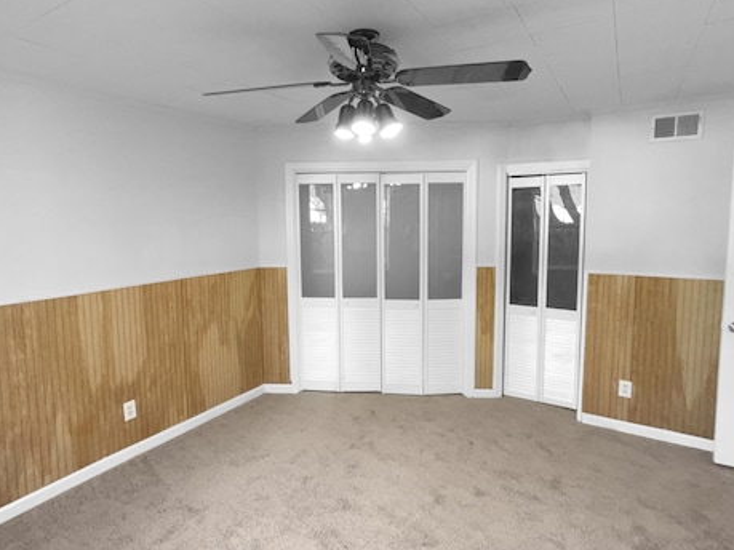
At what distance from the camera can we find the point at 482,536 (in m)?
2.45

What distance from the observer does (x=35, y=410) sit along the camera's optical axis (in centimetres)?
270

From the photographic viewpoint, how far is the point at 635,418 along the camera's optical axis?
3697 mm

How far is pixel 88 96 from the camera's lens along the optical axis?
9.64 ft

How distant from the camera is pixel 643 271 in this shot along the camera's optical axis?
3.64m

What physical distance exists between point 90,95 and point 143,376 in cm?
182

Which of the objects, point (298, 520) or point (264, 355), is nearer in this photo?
point (298, 520)

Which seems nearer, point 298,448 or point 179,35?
point 179,35

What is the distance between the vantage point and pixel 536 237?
13.9ft

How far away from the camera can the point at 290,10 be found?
1917 mm

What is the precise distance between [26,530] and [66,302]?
121 centimetres

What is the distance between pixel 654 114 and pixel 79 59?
11.7 feet

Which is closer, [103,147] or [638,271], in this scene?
[103,147]

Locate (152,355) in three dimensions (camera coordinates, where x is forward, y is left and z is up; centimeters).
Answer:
(340, 150, -57)

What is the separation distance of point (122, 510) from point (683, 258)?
3.88m

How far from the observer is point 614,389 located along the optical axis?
3774 millimetres

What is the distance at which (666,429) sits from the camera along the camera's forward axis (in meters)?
3.58

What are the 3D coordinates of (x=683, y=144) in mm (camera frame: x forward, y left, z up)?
(3430, -2131, 877)

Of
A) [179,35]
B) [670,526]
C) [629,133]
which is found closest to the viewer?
[179,35]

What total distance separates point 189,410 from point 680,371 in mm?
3556

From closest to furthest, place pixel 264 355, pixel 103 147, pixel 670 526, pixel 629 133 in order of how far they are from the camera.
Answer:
pixel 670 526
pixel 103 147
pixel 629 133
pixel 264 355

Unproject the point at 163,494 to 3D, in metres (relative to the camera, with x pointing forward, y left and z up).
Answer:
(2.81, 1.18, -1.27)

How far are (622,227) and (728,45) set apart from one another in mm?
1505
